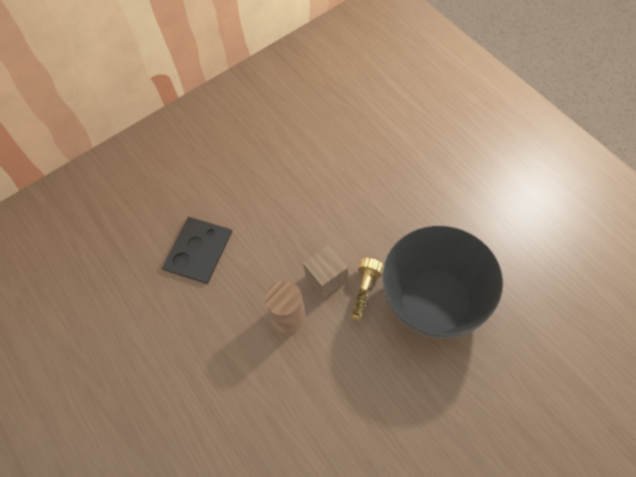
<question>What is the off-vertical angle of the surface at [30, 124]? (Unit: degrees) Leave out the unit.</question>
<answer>0</answer>
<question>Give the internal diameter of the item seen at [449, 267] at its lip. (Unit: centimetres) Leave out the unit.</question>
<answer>16</answer>
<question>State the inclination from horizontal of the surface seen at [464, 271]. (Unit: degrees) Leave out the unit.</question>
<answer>59</answer>
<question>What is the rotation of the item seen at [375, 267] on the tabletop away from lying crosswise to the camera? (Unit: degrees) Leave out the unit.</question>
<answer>72</answer>
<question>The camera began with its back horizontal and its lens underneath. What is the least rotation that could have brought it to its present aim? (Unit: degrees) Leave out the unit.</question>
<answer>28</answer>
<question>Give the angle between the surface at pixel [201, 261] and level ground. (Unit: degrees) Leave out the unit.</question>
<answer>0</answer>
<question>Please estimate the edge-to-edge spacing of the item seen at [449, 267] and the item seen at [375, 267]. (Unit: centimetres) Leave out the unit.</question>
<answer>2</answer>
